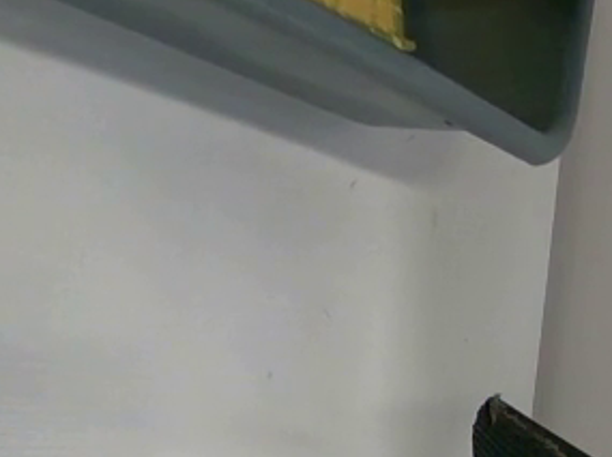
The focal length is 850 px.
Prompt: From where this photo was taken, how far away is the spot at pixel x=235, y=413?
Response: approx. 54.7 cm

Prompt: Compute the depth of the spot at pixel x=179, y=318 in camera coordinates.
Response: approx. 51.0 cm

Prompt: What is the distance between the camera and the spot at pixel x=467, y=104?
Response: approx. 48.0 cm

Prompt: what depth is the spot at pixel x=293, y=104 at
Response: approx. 59.2 cm

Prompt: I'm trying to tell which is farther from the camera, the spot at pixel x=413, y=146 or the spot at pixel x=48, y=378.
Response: the spot at pixel x=413, y=146

